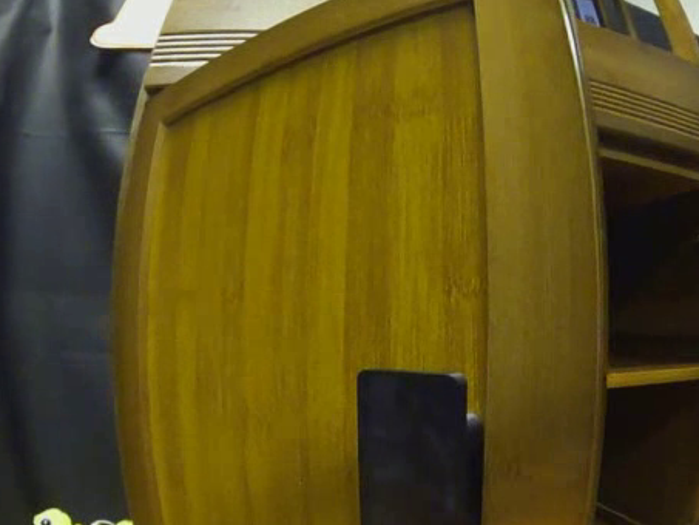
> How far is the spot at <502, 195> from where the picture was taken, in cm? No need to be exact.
15 centimeters
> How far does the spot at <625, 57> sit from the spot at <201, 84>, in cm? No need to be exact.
40 centimeters
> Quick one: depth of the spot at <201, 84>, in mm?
273 millimeters
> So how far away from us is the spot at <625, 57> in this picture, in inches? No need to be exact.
16 inches
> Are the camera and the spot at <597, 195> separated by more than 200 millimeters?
no
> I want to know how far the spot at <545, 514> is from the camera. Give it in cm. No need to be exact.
12 centimeters
